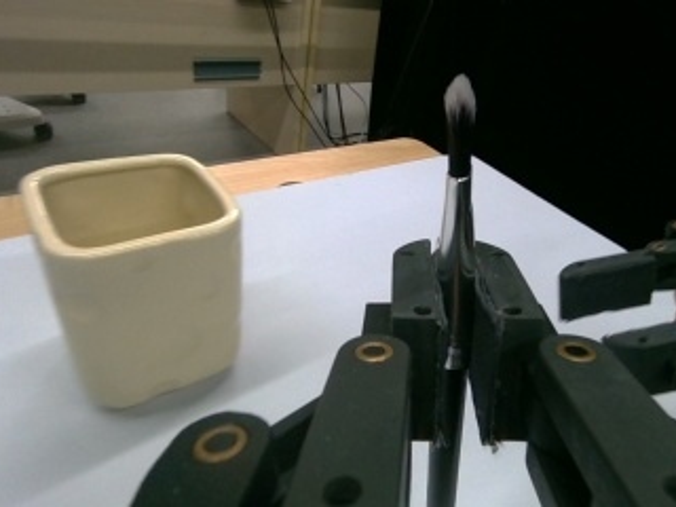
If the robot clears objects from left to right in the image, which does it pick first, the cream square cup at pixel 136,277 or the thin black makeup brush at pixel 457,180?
The cream square cup.

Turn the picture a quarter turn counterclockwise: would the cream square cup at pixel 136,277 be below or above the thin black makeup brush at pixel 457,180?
Below.

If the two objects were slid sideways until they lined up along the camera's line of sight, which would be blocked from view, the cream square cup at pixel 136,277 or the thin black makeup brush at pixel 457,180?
The cream square cup.

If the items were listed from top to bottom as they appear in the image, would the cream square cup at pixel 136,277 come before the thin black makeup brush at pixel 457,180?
No.

